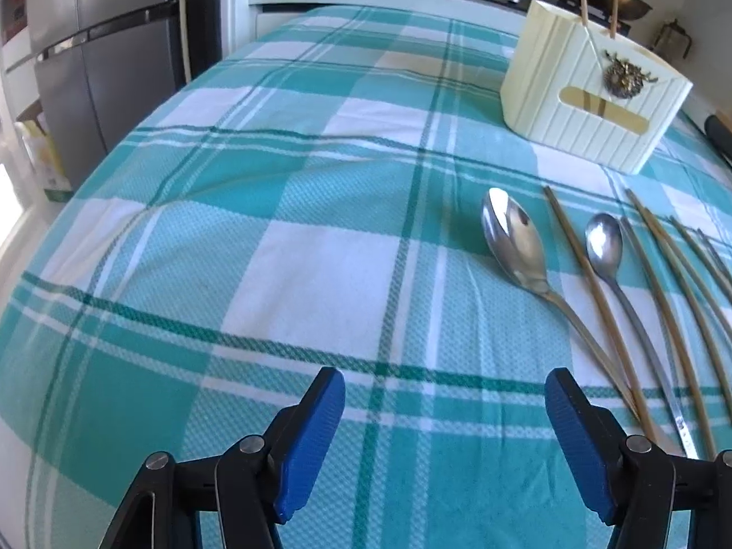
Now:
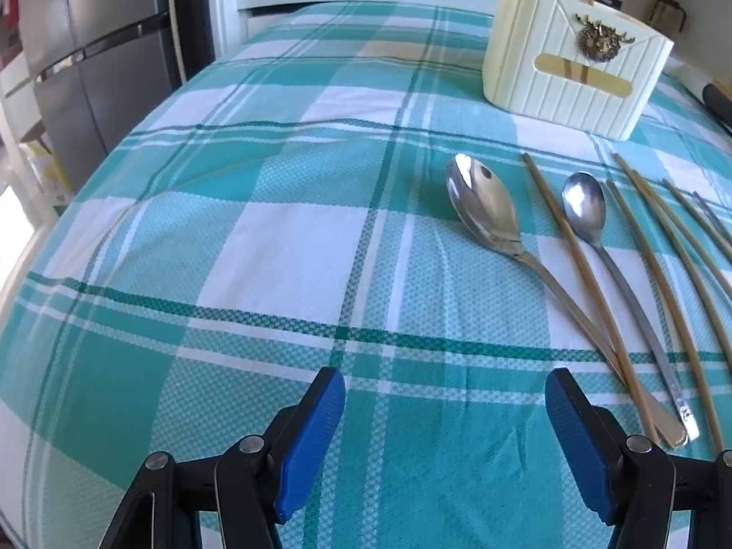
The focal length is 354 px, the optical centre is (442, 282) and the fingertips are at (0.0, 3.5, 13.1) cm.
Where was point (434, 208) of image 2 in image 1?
[465, 242]
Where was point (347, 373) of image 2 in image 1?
[389, 410]
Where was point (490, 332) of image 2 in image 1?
[522, 370]
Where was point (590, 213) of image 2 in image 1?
[609, 255]
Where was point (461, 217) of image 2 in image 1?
[494, 254]
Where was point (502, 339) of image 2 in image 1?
[532, 376]
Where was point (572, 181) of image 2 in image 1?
[595, 222]
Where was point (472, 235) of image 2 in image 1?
[502, 272]
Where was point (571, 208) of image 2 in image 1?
[593, 249]
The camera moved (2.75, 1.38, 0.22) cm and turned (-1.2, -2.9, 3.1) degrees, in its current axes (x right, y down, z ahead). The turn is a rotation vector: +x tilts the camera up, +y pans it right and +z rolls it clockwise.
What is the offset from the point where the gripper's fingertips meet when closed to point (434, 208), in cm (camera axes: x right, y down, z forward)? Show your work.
In image 1: (465, 242)
Lens distortion: small
With the camera's turn undone = (465, 242) rotated by (1.2, 2.9, -3.1) degrees = (481, 233)
Parallax in x = 481 - 434 = 47 px
Pixels from centre = 481 - 442 = 39 px
Depth = (focal length × move right - pixels from centre × move ahead) / parallax = (354 × 2.75 - 39 × 0.22) / 47 = (973.5 - 8.58) / 47 = 964.92 / 47 = 20.5 cm
Right of the camera = (x - centre x) × depth / focal length = (434 - 442) × 20.5 / 354 = -0.5 cm
Down from the camera = (y - centre y) × depth / focal length = (208 - 282) × 20.5 / 354 = -4.3 cm
From the fingertips = (right, down, depth) - fingertips = (-0.5, -4.3, 20.5) - (0.0, 3.5, 13.1) = (-0.5, -7.8, 7.4) cm
Would closing now pinch that exact spot? no
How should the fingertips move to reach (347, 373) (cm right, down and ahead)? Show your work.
In image 1: (389, 410)
Lens distortion: small
With the camera's turn undone = (389, 410) rotated by (1.2, 2.9, -3.1) degrees = (414, 403)
Parallax in x = 414 - 347 = 67 px
Pixels from centre = 414 - 442 = -28 px
Depth = (focal length × move right - pixels from centre × move ahead) / parallax = (354 × 2.75 - (-28) × 0.22) / 67 = (973.5 - (-6.16)) / 67 = 979.66 / 67 = 14.6 cm
Right of the camera ≈ -4.1 cm
Down from the camera ≈ 3.9 cm
From the fingertips = (right, down, depth) - fingertips = (-4.1, 3.9, 14.6) - (0.0, 3.5, 13.1) = (-4.1, 0.4, 1.5) cm
Would closing now pinch that exact spot? maybe
